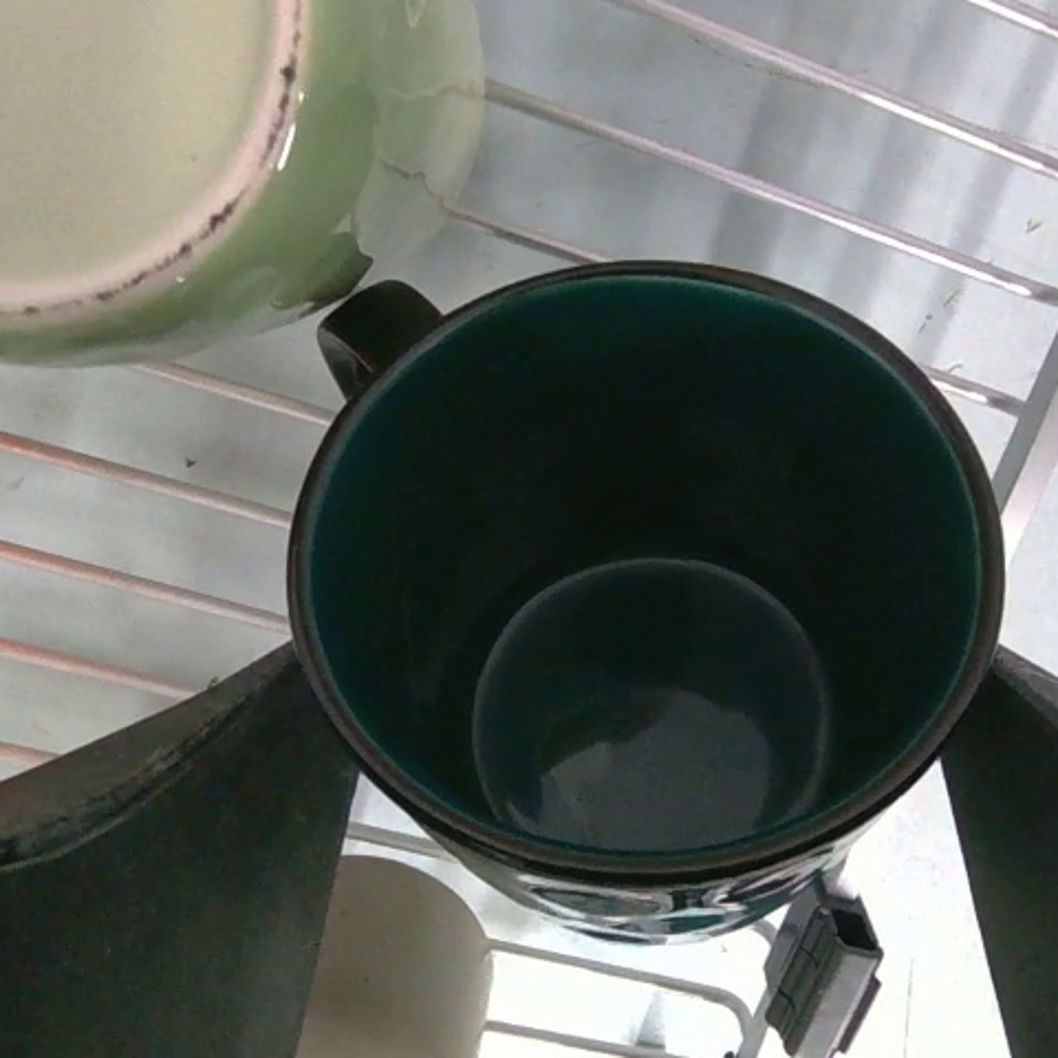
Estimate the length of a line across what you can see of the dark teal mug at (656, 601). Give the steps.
Actual size ≈ 8.6 cm
Edges: (292, 601), (999, 601)
Size in the image = 999 − 292 = 707 px
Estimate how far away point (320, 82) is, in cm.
9.7
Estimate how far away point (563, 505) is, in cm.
16.3
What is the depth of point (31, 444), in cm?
22.4
